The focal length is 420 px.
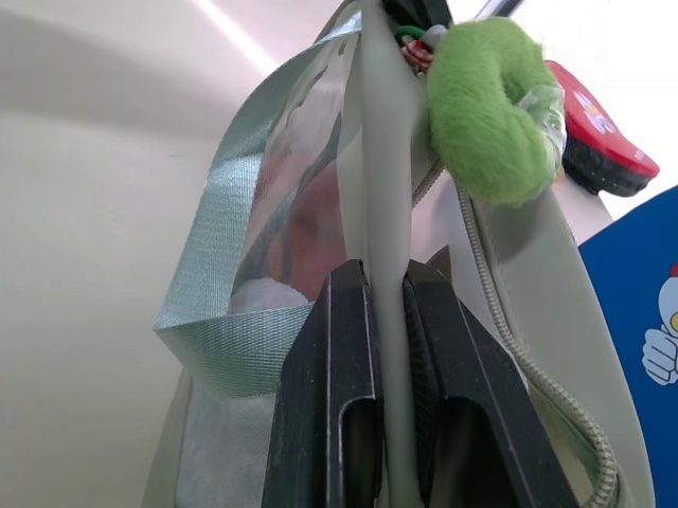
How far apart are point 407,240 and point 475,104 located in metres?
0.043

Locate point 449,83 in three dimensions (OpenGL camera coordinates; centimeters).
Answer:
(3.0, 4.4, -10.8)

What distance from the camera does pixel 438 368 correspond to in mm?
61

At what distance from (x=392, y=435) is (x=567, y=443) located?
0.042 metres

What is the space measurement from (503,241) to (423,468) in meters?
0.073

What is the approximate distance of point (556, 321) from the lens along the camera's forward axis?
0.350 ft

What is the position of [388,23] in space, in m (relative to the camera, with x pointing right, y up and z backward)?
(0.018, 0.074, -0.135)

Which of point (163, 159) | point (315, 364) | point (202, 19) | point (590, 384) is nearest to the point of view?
point (315, 364)

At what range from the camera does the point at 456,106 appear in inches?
4.11

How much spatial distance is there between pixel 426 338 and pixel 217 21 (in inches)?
15.88

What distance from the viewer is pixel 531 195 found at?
0.105 m

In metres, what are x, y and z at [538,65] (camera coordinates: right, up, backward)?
(0.058, 0.053, -0.117)

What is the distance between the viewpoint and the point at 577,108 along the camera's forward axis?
56.7 cm

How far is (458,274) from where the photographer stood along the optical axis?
4.57 inches

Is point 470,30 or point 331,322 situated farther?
point 470,30

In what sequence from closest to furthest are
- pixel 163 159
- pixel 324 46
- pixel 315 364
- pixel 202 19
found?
pixel 315 364, pixel 324 46, pixel 163 159, pixel 202 19

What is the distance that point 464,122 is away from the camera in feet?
0.339

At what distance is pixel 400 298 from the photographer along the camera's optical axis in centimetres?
7.8

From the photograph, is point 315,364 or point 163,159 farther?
point 163,159

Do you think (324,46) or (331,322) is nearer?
(331,322)

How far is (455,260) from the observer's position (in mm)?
117

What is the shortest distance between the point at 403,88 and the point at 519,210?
46 millimetres

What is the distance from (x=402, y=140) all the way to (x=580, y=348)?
67 mm
